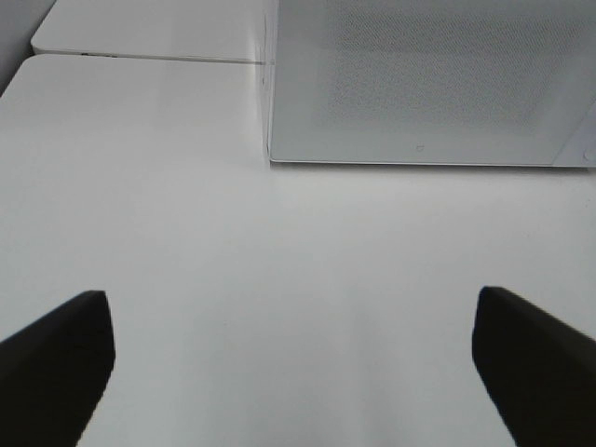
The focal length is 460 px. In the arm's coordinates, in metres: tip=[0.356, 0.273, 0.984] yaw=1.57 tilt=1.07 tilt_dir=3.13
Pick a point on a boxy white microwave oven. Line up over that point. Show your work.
Boxy white microwave oven: pixel (373, 81)
Spot straight below the gripper: below the image
Offset right in the image ≈ 0.084 m
Offset up in the image ≈ 0.321 m
Image right, in the arm's axes = (cos(yaw), sin(yaw)) = (cos(1.57), sin(1.57)) = (0.001, 1.000)
Image up, in the arm's axes = (-sin(yaw), cos(yaw)) = (-1.000, 0.001)
Move = offset right · image right + offset up · image up = 0.084 · (0.001, 1.000) + 0.321 · (-1.000, 0.001) = (-0.321, 0.084) m
Target = tip + move = (0.356, 0.273) + (-0.321, 0.084) = (0.035, 0.357) m
Length of the move = √((-0.321)² + 0.084²) = 0.332 m
Lined up before moving (within 0.02 m)? 0.332 ≥ 0.02, so no
